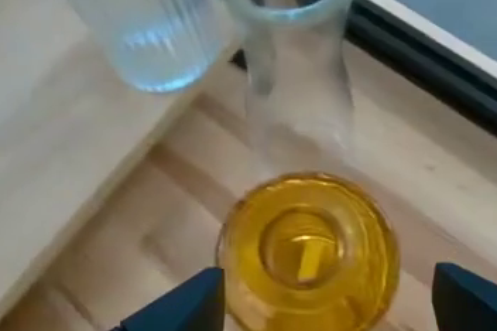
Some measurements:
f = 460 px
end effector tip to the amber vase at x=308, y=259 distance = 4 centimetres
